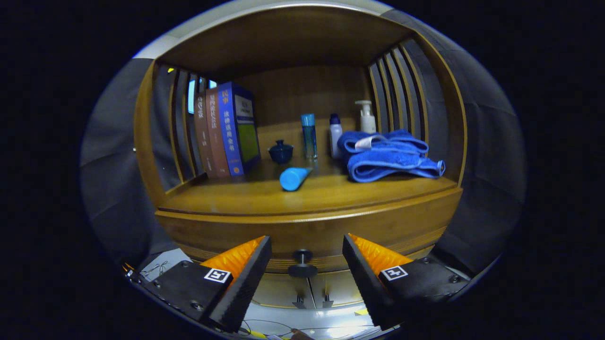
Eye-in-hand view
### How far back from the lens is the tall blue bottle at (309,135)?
I'd say 39.9 centimeters.

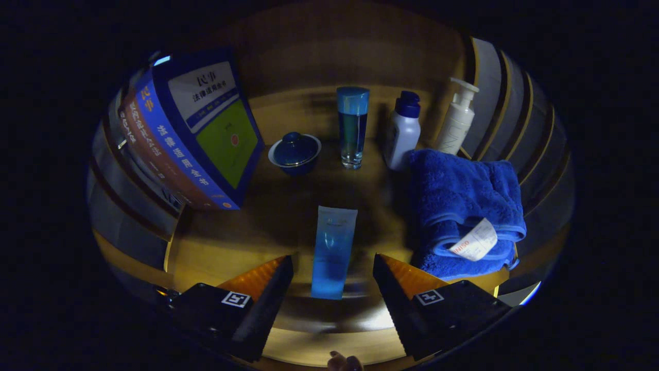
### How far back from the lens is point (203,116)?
I'd say 13.4 centimeters.

